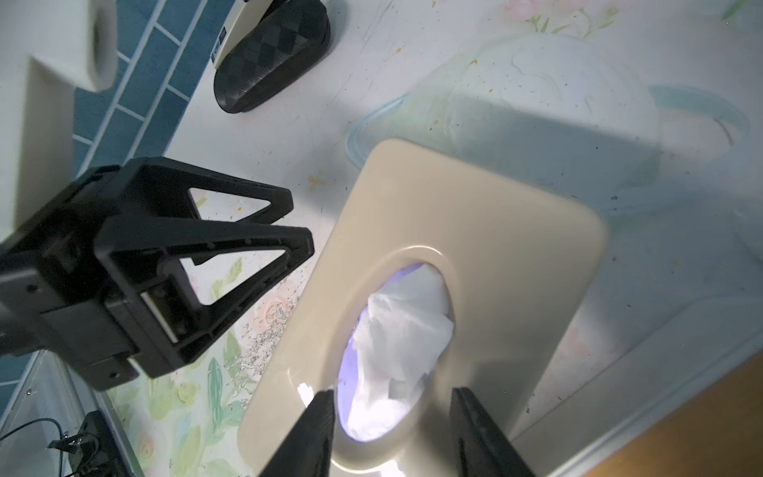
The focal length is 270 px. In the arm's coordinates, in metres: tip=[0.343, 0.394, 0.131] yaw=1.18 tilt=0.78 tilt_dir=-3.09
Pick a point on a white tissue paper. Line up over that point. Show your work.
White tissue paper: at (403, 332)
Where the gripper would land: (400, 388)
Error right in the picture ~ 0.003 m
Error up in the picture ~ 0.021 m
Picture right, in the arm's axes = (cos(yaw), sin(yaw)) = (cos(1.18), sin(1.18)) = (0.381, 0.925)
Picture up, in the arm's axes = (-sin(yaw), cos(yaw)) = (-0.925, 0.381)
Move = error right * picture right + error up * picture up = 0.003 * (0.381, 0.925) + 0.021 * (-0.925, 0.381) = (-0.018, 0.011) m
Target = tip + move = (0.343, 0.394) + (-0.018, 0.011) = (0.325, 0.405) m
Length of the move = sqrt((-0.018)**2 + 0.011**2) = 0.021 m
Lined up before the move (within 0.02 m)? 0.021 >= 0.02, so no
